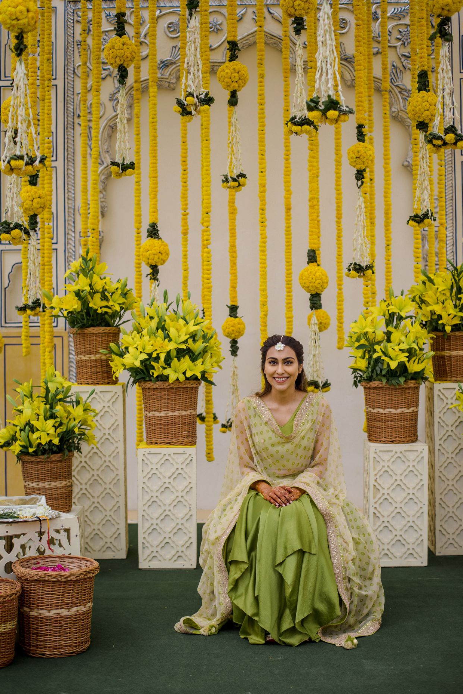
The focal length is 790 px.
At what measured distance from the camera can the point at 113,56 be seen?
12.9 ft

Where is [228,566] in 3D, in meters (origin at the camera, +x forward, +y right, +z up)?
(2.92, -0.01, -0.81)

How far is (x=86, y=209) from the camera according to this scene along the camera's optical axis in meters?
4.30

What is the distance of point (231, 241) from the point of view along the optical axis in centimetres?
427

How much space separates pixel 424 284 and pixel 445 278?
0.11 meters

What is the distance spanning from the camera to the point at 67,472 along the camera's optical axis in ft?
11.9

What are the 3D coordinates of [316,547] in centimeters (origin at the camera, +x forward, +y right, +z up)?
(280, 30, -71)

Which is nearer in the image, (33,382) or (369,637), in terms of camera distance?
(369,637)

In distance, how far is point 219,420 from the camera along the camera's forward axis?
16.3 feet

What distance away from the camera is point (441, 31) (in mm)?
3487

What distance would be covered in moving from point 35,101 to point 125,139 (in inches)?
22.7

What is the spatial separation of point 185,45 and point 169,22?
0.88 meters

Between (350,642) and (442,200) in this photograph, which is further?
(442,200)

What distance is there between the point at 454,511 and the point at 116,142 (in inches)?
109

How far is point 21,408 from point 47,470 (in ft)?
0.98

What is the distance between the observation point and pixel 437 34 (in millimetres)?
3563

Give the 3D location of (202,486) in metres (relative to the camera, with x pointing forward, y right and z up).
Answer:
(5.05, -0.19, -0.89)

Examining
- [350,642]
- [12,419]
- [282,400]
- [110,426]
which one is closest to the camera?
[350,642]

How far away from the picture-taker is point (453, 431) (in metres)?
3.97

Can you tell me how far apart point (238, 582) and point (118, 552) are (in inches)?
49.8

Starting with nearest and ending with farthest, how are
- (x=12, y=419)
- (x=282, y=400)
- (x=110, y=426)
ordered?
(x=282, y=400)
(x=110, y=426)
(x=12, y=419)

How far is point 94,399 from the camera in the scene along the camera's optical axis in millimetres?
3995
